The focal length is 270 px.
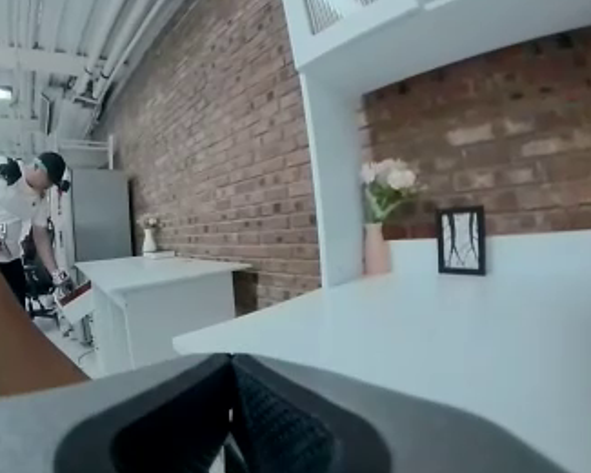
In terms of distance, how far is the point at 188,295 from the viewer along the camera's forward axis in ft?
3.330

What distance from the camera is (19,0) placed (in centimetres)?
103.2

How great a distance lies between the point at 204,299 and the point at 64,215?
1.849 meters

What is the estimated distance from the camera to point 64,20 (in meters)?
1.471

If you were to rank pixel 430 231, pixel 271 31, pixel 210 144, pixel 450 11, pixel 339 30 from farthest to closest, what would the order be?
1. pixel 210 144
2. pixel 271 31
3. pixel 430 231
4. pixel 339 30
5. pixel 450 11

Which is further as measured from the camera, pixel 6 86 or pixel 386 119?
pixel 6 86

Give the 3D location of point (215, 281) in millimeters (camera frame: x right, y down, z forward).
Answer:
(-328, 191, 1112)

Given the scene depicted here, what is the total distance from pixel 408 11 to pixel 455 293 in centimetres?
52.9

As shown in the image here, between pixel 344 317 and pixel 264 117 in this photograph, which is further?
pixel 264 117

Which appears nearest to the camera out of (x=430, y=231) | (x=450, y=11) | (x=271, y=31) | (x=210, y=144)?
(x=450, y=11)

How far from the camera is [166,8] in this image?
4.891 ft

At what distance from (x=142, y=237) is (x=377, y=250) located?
2.025m

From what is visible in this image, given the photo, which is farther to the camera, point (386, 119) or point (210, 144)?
point (210, 144)

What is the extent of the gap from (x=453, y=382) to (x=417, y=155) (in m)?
0.667

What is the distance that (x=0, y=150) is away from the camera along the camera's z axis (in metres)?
3.141

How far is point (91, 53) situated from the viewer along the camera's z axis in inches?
63.22

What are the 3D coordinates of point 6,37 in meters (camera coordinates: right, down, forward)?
(-2.647, -1.890, 1.291)

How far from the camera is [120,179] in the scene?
2079mm

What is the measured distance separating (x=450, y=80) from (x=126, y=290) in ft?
3.899

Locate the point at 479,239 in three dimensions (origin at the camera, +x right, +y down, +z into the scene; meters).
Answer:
(0.417, 0.012, 0.594)

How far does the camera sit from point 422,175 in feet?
2.513

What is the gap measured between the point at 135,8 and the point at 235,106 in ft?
4.145

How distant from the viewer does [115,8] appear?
4.086 feet
